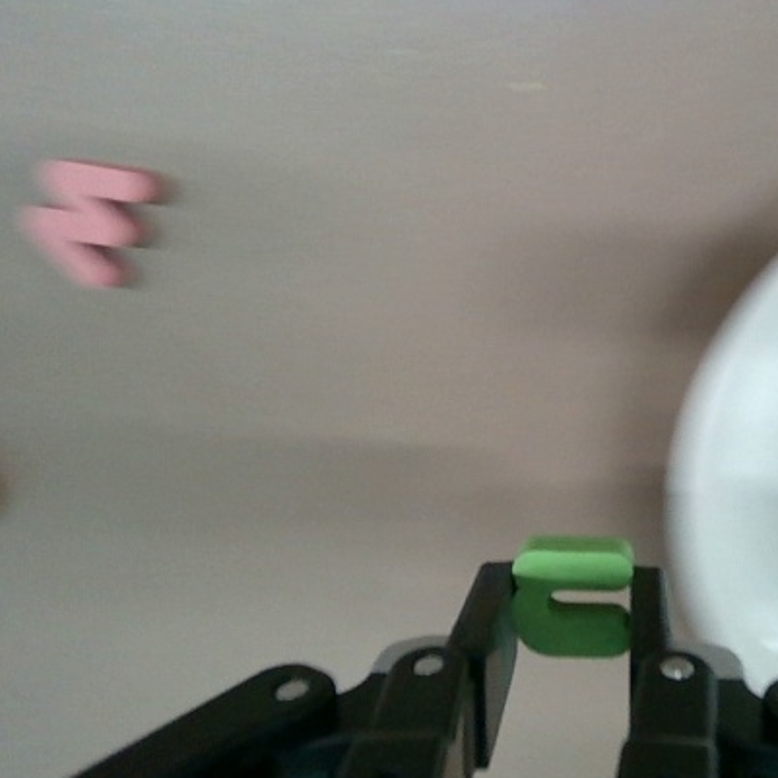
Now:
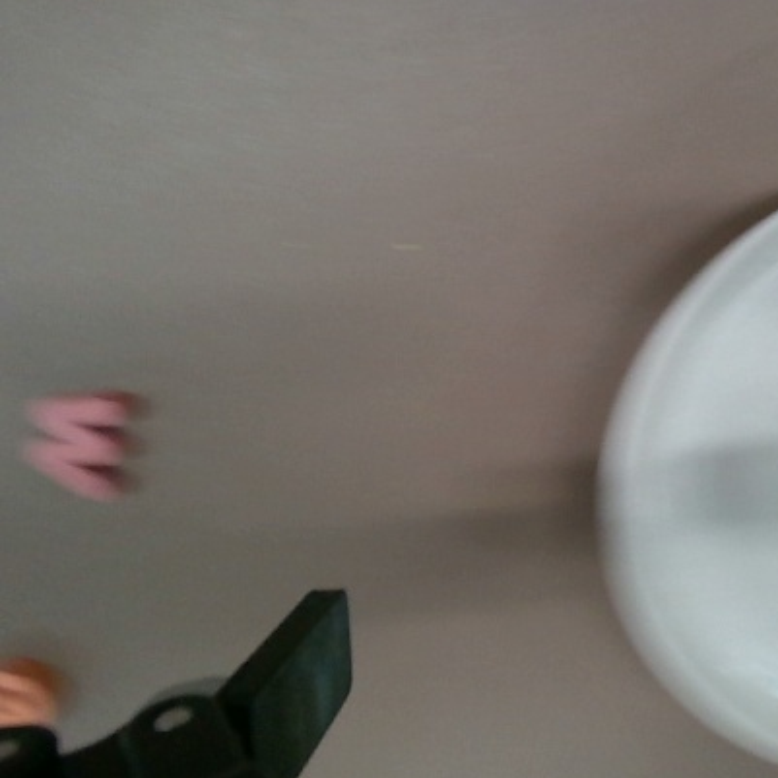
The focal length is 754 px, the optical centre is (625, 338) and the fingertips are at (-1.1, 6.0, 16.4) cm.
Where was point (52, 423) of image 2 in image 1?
[61, 187]
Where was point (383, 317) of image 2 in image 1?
[476, 156]
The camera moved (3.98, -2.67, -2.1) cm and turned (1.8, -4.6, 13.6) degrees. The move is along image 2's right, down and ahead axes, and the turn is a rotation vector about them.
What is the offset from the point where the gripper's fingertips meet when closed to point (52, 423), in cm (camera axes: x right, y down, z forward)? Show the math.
Same point in image 1: (61, 187)
Lens distortion: small
Corrected for the turn = (61, 187) rotated by (-1.8, 4.6, -13.6) degrees = (136, 341)
Shift in x = 136 - 52 = 84 px
Pixels from centre = 136 - 625 = -489 px
Depth = (focal length × move right - pixels from centre × move ahead) / shift = (754 × 3.98 - (-489) × (-2.1)) / 84 = (3000.92 - 1026.9) / 84 = 1974.02 / 84 = 23.5 cm
Right of the camera ≈ -18.1 cm
Down from the camera ≈ 2.7 cm
From the fingertips = (right, down, depth) - fingertips = (-18.1, 2.7, 23.5) - (-1.1, 6.0, 16.4) = (-17.0, -3.3, 7.1) cm
Between the fingers? no
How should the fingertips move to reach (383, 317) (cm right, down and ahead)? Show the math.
Same point in image 1: (476, 156)
Lens distortion: small
Corrected for the turn = (476, 156) rotated by (-1.8, 4.6, -13.6) degrees = (503, 215)
Shift in x = 503 - 383 = 120 px
Pixels from centre = 503 - 625 = -122 px
Depth = (focal length × move right - pixels from centre × move ahead) / shift = (754 × 3.98 - (-122) × (-2.1)) / 120 = (3000.92 - 256.2) / 120 = 2744.72 / 120 = 22.9 cm
Right of the camera = (x - centre x) × depth / focal length = (383 - 625) × 22.9 / 754 = -7.3 cm
Down from the camera = (y - centre y) × depth / focal length = (317 - 338) × 22.9 / 754 = -0.6 cm
From the fingertips = (right, down, depth) - fingertips = (-7.3, -0.6, 22.9) - (-1.1, 6.0, 16.4) = (-6.2, -6.6, 6.5) cm
Between the fingers? no
